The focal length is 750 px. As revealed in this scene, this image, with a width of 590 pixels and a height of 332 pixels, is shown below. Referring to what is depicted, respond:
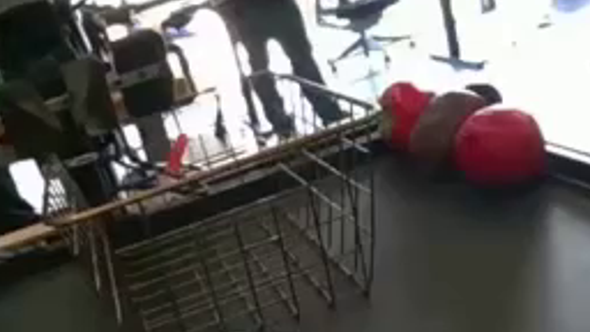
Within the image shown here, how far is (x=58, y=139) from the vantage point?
1.746ft

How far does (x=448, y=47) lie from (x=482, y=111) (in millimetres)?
3194

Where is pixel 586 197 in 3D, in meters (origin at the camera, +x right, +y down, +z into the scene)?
(0.196, 0.023, 0.535)

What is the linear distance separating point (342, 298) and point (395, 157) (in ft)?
0.834

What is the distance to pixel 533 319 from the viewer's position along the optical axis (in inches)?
16.16

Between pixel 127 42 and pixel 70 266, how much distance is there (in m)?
0.215

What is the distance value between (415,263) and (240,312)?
12.0cm

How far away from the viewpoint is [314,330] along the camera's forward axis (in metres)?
0.452

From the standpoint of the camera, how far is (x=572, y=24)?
385.9 cm

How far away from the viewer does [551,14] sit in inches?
155.20

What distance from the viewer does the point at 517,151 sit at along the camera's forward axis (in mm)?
582

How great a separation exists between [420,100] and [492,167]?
120mm

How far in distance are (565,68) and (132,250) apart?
3257mm

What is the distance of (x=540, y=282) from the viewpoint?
0.444 metres

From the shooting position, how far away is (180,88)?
61.8 centimetres

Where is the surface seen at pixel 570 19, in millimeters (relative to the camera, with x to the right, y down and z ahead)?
(1310, -691, 3885)

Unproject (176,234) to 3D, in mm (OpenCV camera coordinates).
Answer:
(-106, 60, 657)

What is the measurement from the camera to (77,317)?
0.550 meters
